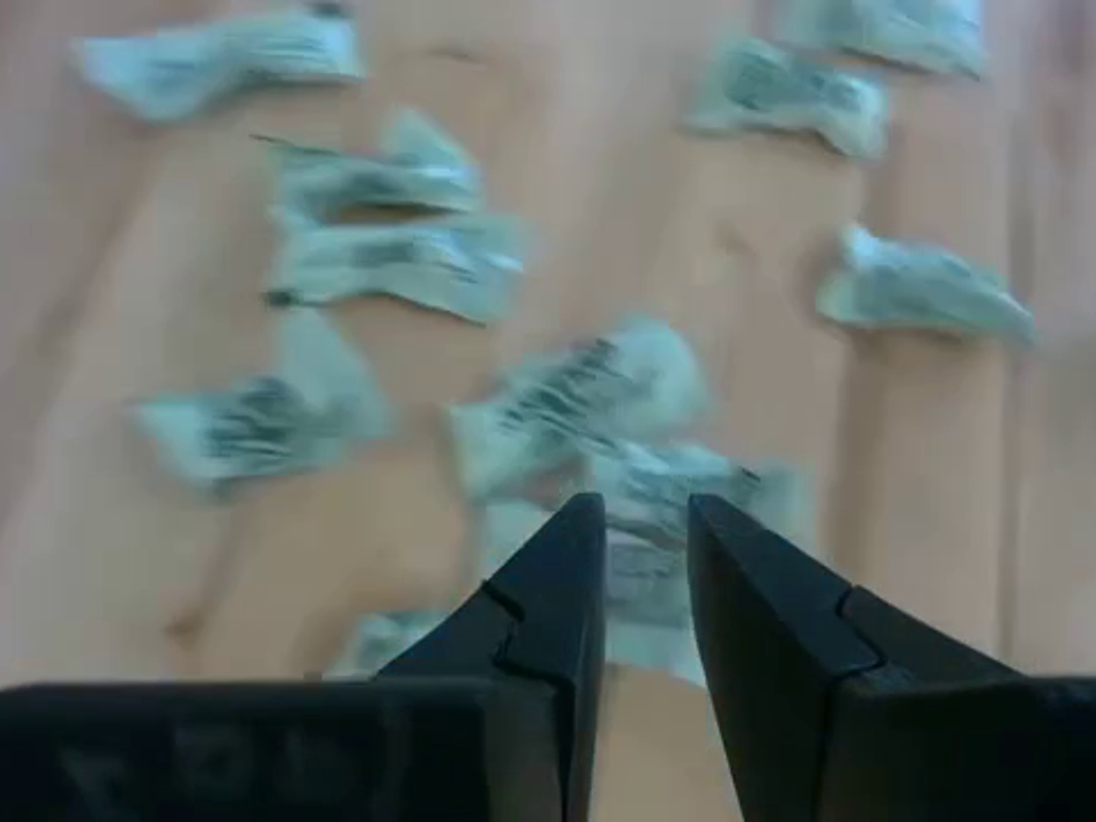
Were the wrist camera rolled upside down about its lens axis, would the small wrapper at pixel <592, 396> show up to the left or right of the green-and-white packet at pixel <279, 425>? Left
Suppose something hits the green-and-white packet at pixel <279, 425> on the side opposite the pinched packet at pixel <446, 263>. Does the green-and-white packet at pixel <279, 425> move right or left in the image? Right
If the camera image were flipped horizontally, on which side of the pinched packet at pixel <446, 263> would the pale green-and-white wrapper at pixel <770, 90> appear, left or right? Left
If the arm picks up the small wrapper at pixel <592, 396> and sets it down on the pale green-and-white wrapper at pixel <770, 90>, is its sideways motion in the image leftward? No
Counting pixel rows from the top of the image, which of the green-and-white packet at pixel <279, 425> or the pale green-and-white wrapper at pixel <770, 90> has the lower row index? The pale green-and-white wrapper
